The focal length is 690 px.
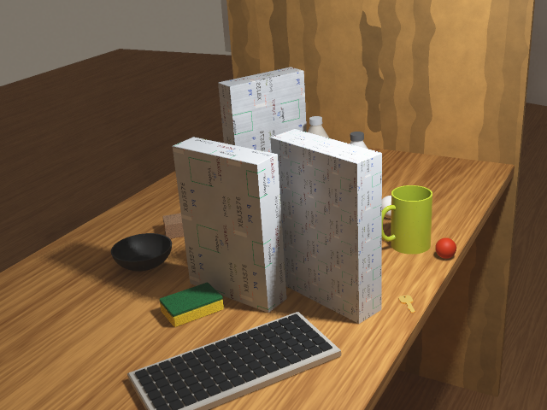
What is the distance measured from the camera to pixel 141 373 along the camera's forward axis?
1.03m

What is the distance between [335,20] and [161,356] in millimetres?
1084

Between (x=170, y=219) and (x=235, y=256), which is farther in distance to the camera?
(x=170, y=219)

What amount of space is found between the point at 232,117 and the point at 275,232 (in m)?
0.46

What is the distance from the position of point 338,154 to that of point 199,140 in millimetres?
268

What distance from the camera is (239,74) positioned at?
2.03 m

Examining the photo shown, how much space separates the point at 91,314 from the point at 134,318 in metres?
0.08

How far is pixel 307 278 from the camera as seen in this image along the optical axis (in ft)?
3.97

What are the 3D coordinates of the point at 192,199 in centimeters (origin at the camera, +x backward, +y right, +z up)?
(-120.2, -14.1, 1.0)

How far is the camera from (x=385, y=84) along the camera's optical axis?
1.82 metres

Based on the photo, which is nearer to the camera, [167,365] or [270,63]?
[167,365]

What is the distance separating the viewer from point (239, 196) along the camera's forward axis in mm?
1126

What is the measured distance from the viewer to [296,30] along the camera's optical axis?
6.188 ft

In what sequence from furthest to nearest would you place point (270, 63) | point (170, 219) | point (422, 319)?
point (270, 63) > point (170, 219) > point (422, 319)

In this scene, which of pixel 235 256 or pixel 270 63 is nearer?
pixel 235 256

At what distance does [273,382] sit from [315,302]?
0.23 metres

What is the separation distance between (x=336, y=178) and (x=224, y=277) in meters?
0.30

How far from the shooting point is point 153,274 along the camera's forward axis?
4.390 feet

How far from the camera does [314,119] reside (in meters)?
1.59

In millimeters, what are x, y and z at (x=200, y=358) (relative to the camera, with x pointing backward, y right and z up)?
(-1057, -112, -236)

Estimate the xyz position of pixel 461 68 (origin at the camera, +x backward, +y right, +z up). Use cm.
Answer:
(-170.6, 46.5, 33.8)

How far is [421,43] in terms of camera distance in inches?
68.11

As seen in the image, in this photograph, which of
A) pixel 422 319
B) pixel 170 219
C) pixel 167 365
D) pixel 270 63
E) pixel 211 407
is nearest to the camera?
pixel 211 407
